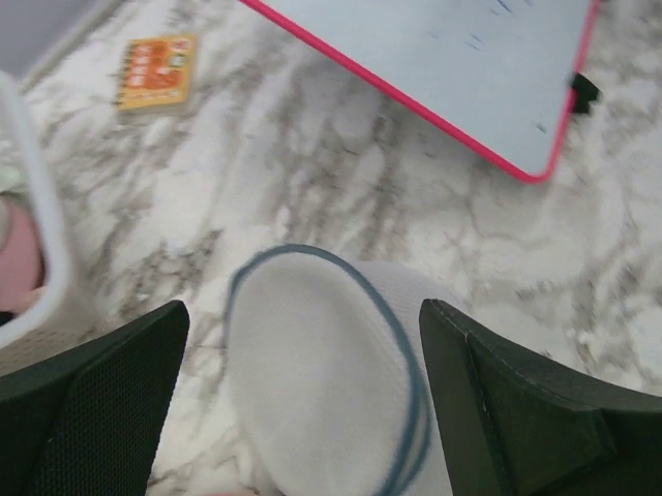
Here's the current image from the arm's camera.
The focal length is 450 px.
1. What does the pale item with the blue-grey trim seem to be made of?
Fabric
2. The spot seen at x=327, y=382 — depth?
25 centimeters.
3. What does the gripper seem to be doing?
Reaching to pick something up
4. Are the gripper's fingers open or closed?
Open
